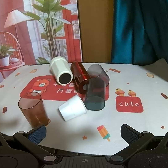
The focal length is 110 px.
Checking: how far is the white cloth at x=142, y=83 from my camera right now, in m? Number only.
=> 0.452
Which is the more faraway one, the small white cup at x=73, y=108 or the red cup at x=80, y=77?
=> red cup
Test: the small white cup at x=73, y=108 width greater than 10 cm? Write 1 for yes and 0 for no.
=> 0
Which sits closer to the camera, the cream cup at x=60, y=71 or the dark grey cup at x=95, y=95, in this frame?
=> dark grey cup
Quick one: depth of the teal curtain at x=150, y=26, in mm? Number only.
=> 370
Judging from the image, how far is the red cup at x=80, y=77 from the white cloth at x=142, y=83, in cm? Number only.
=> 27.2
